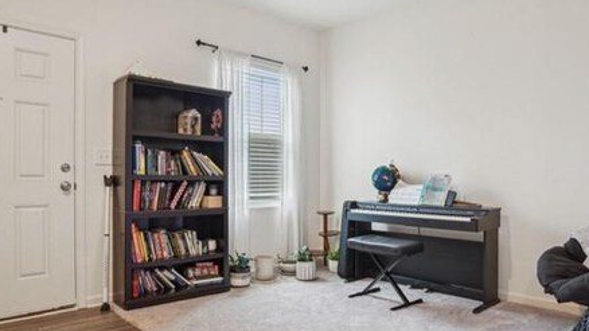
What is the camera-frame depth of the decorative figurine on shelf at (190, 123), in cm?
372.3
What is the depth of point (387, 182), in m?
4.152
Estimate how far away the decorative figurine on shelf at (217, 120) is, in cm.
388.7
